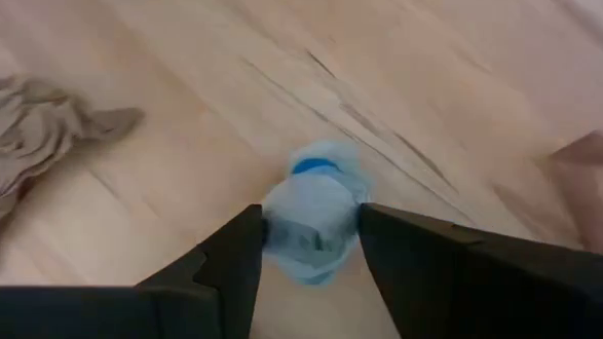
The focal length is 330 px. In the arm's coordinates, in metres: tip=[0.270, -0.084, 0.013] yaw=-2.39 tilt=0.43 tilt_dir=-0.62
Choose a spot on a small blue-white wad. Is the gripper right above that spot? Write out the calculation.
Small blue-white wad: at (304, 250)
Going straight down, the gripper lands at: (312, 216)
Error right in the picture ≈ -0.002 m
Error up in the picture ≈ -0.010 m
Picture right, in the arm's axes = (cos(yaw), sin(yaw)) = (cos(-2.39), sin(-2.39)) = (-0.731, -0.683)
Picture up, in the arm's axes = (-sin(yaw), cos(yaw)) = (0.683, -0.731)
Move = error right × picture right + error up × picture up = -0.002 × (-0.731, -0.683) + (-0.010) × (0.683, -0.731) = (-0.005, 0.009) m
Target = tip + move = (0.270, -0.084) + (-0.005, 0.009) = (0.265, -0.075) m
Distance to move = √((-0.005)² + 0.009²) = 0.010 m
Lined up (within 0.02 m)? 0.010 < 0.02, so yes
